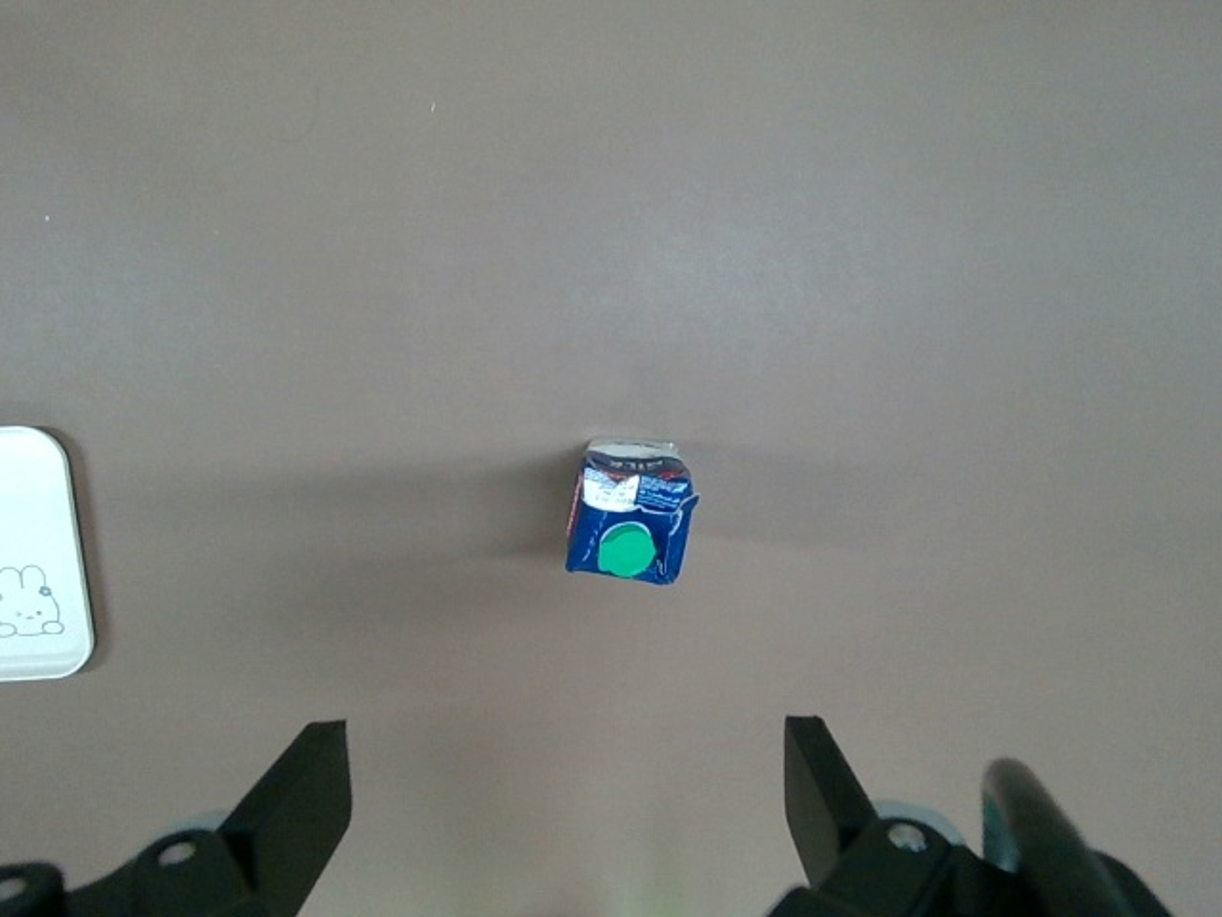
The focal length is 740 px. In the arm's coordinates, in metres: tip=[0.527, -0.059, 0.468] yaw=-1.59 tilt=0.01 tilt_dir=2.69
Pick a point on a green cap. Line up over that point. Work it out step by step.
Green cap: pixel (625, 545)
Spot straight below the gripper: (594, 506)
Gap right in the image ≈ 0.017 m
Gap up in the image ≈ -0.023 m
Image right, in the arm's axes = (cos(yaw), sin(yaw)) = (cos(-1.59), sin(-1.59)) = (-0.019, -1.000)
Image up, in the arm's axes = (-sin(yaw), cos(yaw)) = (1.000, -0.019)
Move = gap right × image right + gap up × image up = 0.017 × (-0.019, -1.000) + (-0.023) × (1.000, -0.019) = (-0.023, -0.017) m
New position = tip + move = (0.527, -0.059) + (-0.023, -0.017) = (0.504, -0.076) m
Distance to move = √((-0.023)² + (-0.017)²) = 0.029 m
Lined up to begin with (within 0.02 m)? 0.029 ≥ 0.02, so no
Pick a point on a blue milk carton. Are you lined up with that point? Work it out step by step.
Blue milk carton: pixel (634, 501)
Spot straight below the gripper: (594, 506)
Gap right in the image ≈ 0.023 m
Gap up in the image ≈ 0.002 m
Image right, in the arm's axes = (cos(yaw), sin(yaw)) = (cos(-1.59), sin(-1.59)) = (-0.019, -1.000)
Image up, in the arm's axes = (-sin(yaw), cos(yaw)) = (1.000, -0.019)
Move = gap right × image right + gap up × image up = 0.023 × (-0.019, -1.000) + 0.002 × (1.000, -0.019) = (0.002, -0.023) m
New position = tip + move = (0.527, -0.059) + (0.002, -0.023) = (0.529, -0.082) m
Distance to move = √(0.002² + (-0.023)²) = 0.023 m
Lined up (within 0.02 m)? 0.023 ≥ 0.02, so no
